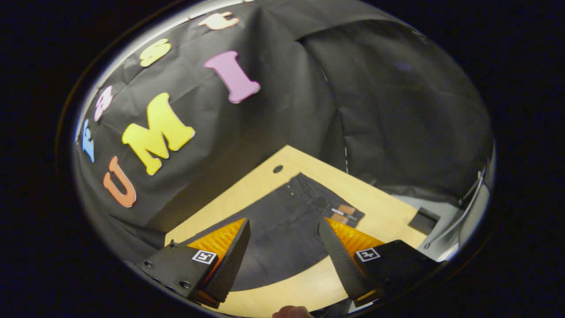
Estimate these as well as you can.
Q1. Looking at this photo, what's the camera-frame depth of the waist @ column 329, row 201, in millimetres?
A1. I'd say 384 mm.

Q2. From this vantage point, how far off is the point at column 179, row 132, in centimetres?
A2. The depth is 48.5 cm.

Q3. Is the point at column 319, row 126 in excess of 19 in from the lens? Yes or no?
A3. Yes.

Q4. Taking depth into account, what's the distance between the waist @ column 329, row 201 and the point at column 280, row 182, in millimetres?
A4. ~239 mm

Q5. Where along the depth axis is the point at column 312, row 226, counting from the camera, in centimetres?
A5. Roughly 34.5 cm from the viewpoint.

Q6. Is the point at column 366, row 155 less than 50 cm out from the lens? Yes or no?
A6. No.

